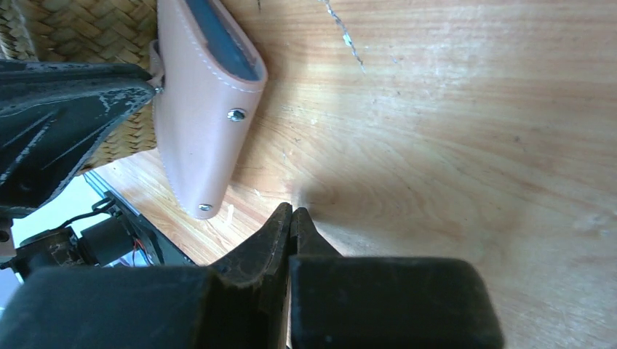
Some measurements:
Suppose the brown wallet at (209, 73) gets bumped rightward in the photo. Does that move it toward the centre?
Answer:
Yes
Which half of the photo, left or right, would you crop off to keep the part of the woven basket at (54, 30)?
Answer:
Right
Would the woven basket at (54, 30) have to move leftward in the picture to reach its centre?
Answer:
No
